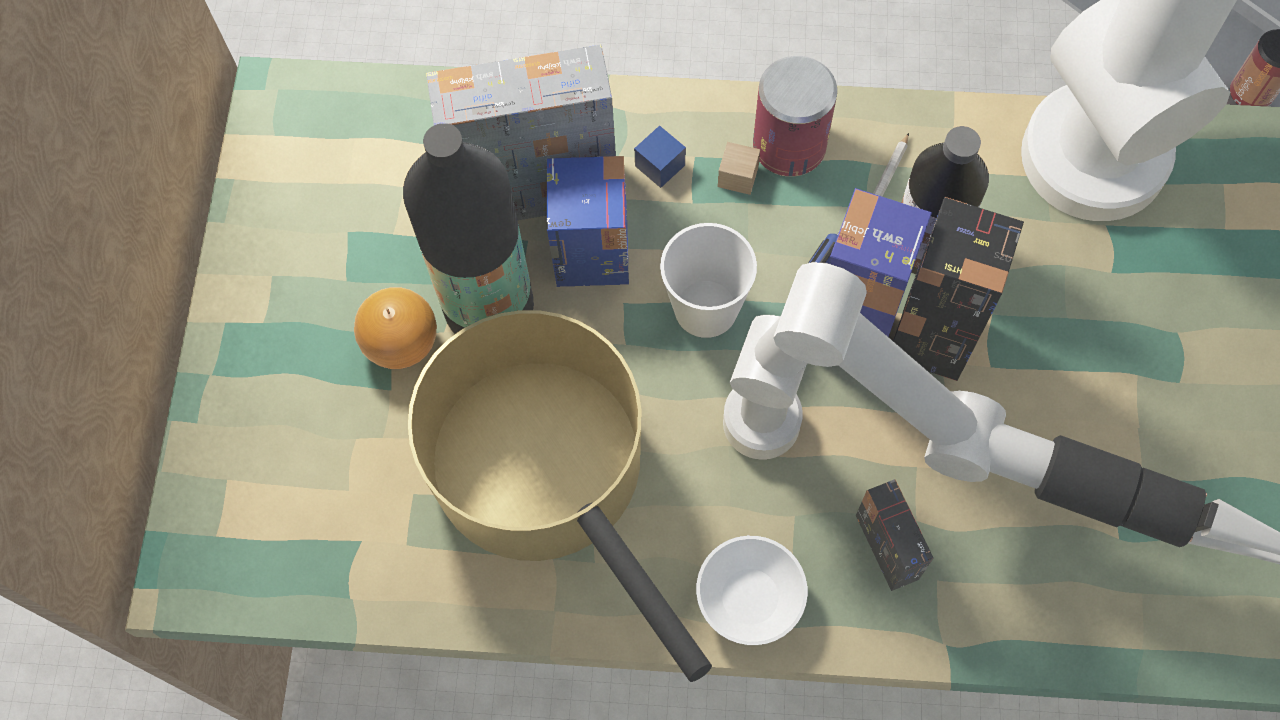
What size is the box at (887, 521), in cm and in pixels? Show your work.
Physical size ≈ 8.9 cm
Opposite edges: (871, 488), (915, 580)
Size in the image = √((915 - 871)² + (580 - 488)²) = 102 px
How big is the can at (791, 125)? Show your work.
Physical size ≈ 12.2 cm
Opposite edges: (783, 175), (803, 56)
Size in the image = √((803 - 783)² + (175 - 56)²) = 121 px
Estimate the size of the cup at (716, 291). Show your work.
Physical size ≈ 9.9 cm
Opposite edges: (695, 225), (728, 327)
Size in the image = √((728 - 695)² + (327 - 225)²) = 107 px
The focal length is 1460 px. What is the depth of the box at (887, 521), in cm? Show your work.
Depth = focal length · physical size / size in the image = 1460 · 8.9 / 102 = 127.4 cm
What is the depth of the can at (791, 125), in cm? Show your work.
Depth = focal length · physical size / size in the image = 1460 · 12.2 / 121 = 147.2 cm
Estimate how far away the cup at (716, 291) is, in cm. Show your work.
Depth = focal length · physical size / size in the image = 1460 · 9.9 / 107 = 135.1 cm
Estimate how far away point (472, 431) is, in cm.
136.0
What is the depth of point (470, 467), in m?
1.347
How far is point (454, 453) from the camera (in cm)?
135.3
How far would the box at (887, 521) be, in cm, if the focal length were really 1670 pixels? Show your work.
Depth = focal length · physical size / size in the image = 1670 · 8.9 / 102 = 145.7 cm
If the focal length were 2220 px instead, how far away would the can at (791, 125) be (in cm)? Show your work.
Depth = focal length · physical size / size in the image = 2220 · 12.2 / 121 = 223.8 cm
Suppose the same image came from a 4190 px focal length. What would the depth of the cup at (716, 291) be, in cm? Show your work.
Depth = focal length · physical size / size in the image = 4190 · 9.9 / 107 = 387.7 cm
